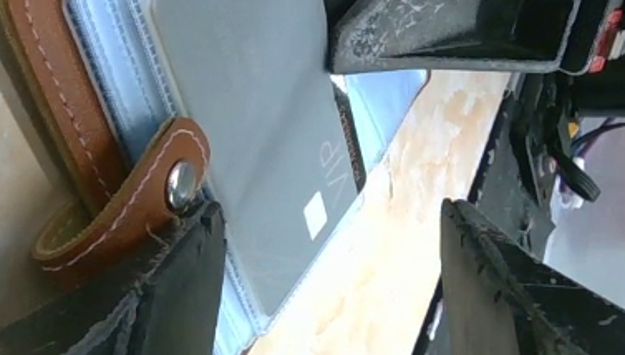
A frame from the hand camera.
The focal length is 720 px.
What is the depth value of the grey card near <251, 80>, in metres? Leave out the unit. 0.155
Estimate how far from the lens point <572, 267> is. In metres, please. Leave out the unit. 0.522
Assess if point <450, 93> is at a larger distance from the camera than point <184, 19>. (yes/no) yes
